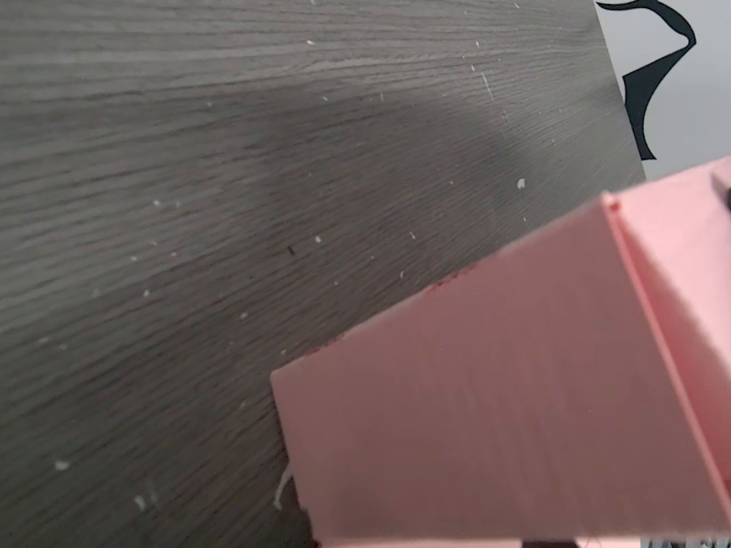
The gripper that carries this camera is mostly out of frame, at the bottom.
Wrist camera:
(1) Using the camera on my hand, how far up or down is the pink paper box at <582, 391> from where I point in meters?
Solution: 0.041 metres up
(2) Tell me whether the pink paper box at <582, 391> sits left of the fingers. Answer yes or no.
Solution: no
